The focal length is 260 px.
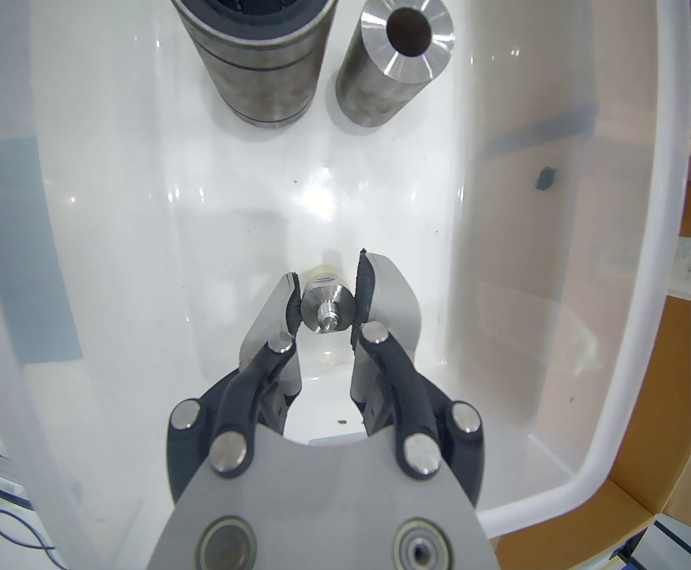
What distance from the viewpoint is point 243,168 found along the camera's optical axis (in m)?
0.139

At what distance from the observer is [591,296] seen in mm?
95

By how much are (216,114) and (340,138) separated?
0.067 m

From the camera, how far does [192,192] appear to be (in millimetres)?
138

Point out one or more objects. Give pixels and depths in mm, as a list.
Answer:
- dark linear bearing (258,58): 76 mm
- bored steel sleeve (392,58): 93 mm

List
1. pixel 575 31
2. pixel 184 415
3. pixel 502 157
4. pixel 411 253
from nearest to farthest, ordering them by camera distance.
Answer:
pixel 184 415 < pixel 575 31 < pixel 502 157 < pixel 411 253

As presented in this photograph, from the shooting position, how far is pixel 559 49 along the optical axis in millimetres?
97

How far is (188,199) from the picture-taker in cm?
13.8

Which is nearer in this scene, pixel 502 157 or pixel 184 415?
pixel 184 415

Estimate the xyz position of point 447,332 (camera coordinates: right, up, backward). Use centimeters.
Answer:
(7.8, -4.2, -18.2)

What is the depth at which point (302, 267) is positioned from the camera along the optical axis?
0.514 ft

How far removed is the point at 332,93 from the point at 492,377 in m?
0.187

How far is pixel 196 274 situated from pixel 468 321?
17.1 centimetres

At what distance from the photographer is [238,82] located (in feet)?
0.299

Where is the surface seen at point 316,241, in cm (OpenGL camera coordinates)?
(-1.3, 1.9, -15.5)

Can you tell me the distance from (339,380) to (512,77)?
0.661ft

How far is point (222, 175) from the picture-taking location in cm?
13.8

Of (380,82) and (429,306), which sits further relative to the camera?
(429,306)
